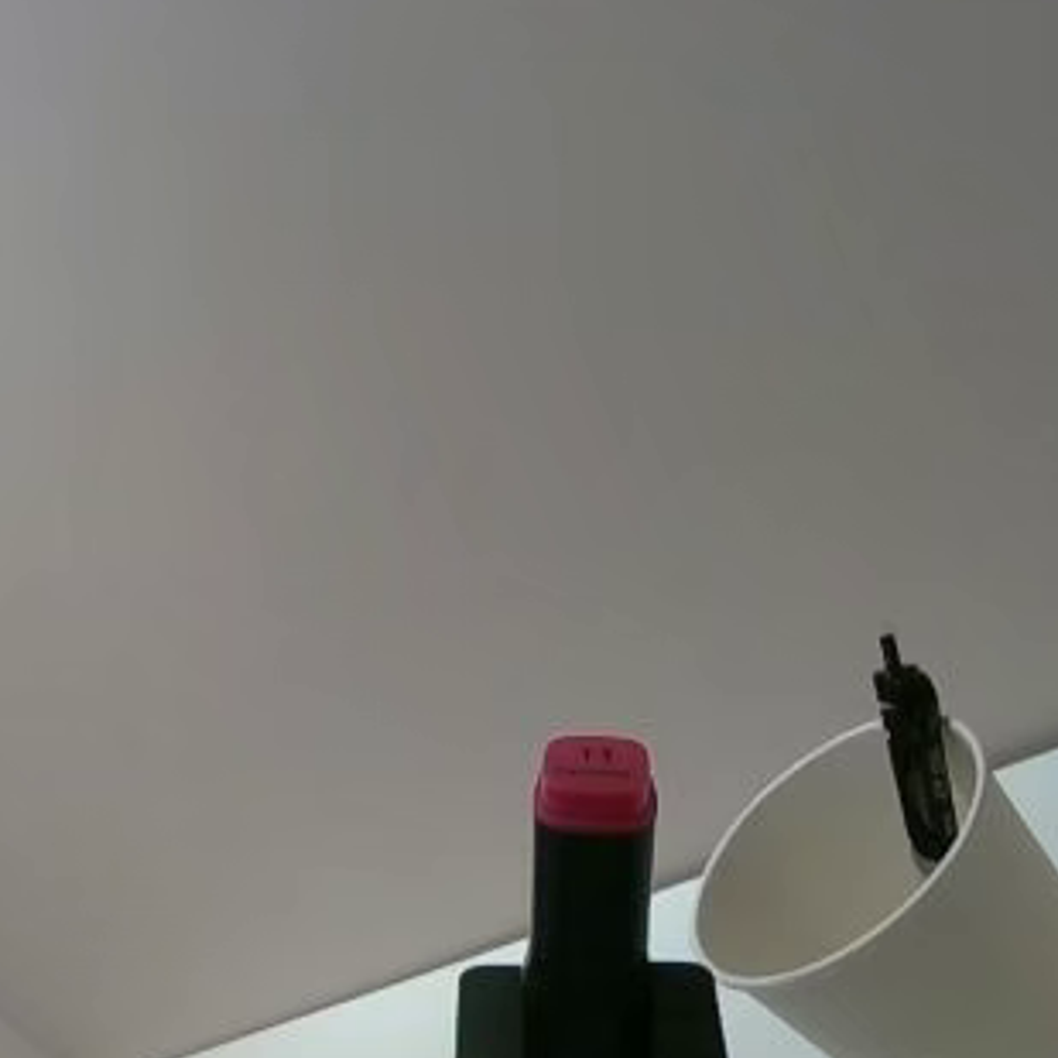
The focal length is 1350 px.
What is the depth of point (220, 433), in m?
0.540
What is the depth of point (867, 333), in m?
0.417
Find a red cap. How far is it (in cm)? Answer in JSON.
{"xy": [594, 796], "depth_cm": 14.9}
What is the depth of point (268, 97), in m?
0.434
